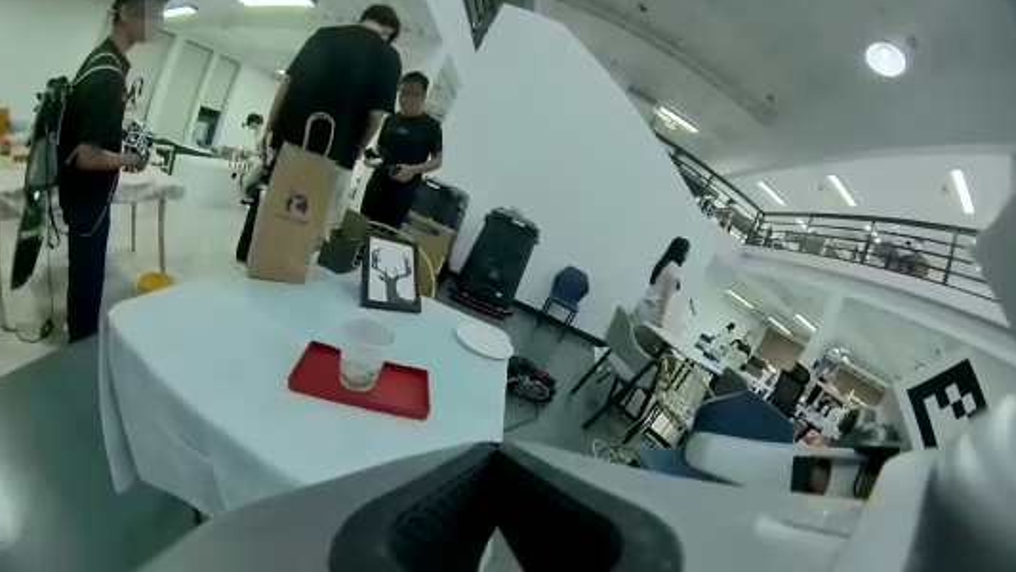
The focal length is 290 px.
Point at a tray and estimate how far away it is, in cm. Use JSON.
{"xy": [401, 389], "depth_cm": 41.6}
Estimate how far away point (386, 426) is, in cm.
34.4
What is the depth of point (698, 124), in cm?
382.6
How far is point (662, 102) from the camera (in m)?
3.84
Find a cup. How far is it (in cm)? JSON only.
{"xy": [359, 344], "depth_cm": 34.3}
